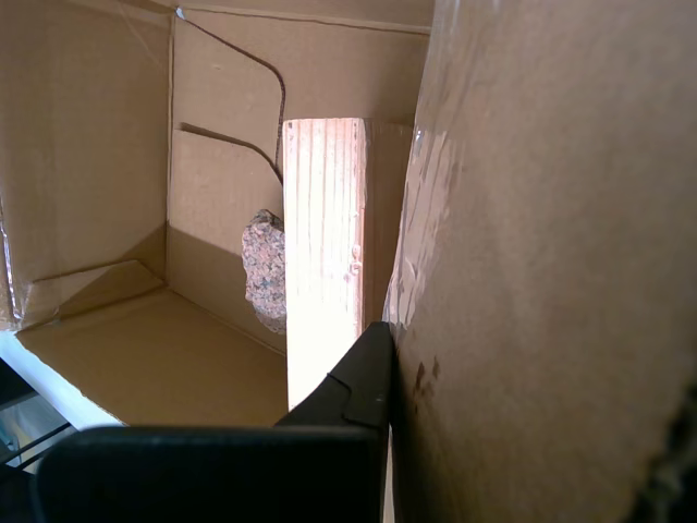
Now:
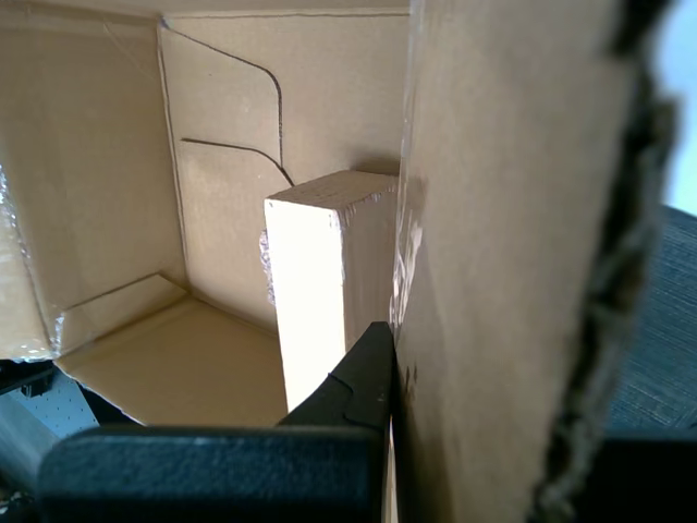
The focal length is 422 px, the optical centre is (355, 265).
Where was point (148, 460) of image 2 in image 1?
on the gripper
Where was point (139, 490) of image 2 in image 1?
on the gripper
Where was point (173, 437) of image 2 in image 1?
on the gripper
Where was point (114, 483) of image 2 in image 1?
on the gripper
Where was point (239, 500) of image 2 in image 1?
on the gripper
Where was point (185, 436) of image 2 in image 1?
on the gripper
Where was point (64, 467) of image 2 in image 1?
on the gripper
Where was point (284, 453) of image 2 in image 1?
on the gripper
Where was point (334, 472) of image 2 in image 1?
on the gripper
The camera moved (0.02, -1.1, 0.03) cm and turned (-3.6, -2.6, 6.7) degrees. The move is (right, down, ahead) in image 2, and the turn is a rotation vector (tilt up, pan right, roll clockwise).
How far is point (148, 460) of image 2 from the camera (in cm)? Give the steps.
Same point in image 1: it moves with the camera, so can't triangulate
Estimated depth ≈ 3.3 cm
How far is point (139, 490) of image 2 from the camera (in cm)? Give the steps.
Same point in image 1: it moves with the camera, so can't triangulate
Estimated depth ≈ 3.4 cm
